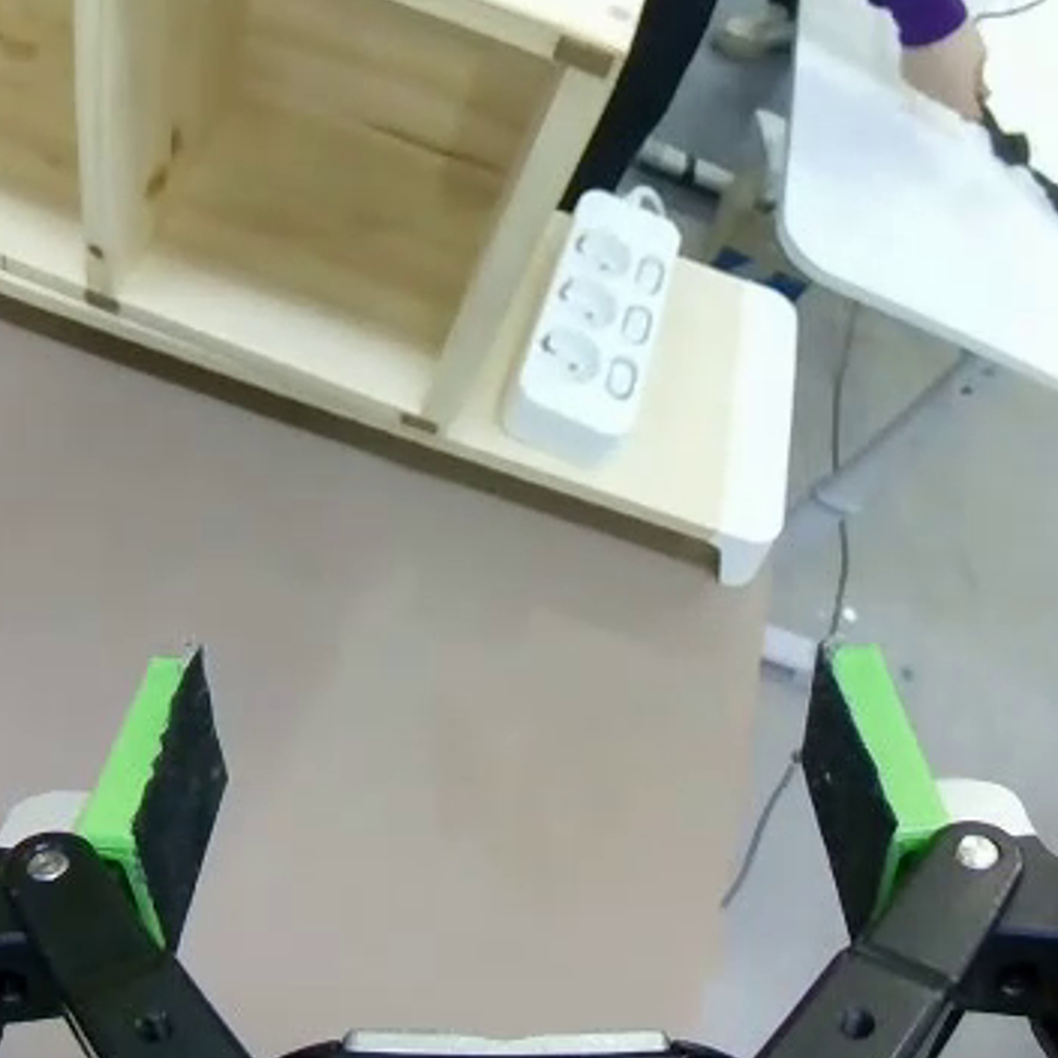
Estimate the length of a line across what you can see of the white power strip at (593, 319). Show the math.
Real span ≈ 7.1 cm
Opposite edges: (544, 301), (657, 343)
Span in the image = sqrt((657 - 544)^2 + (343 - 301)^2) = 121 px
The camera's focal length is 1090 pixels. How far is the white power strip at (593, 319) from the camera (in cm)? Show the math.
Depth = focal length * real span / span in the image = 1090 * 7.1 / 121 = 64.0 cm
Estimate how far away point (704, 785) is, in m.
0.588
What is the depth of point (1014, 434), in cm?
211.5
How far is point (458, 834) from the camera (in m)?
0.540
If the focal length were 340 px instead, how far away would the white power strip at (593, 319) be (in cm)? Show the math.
Depth = focal length * real span / span in the image = 340 * 7.1 / 121 = 20.0 cm
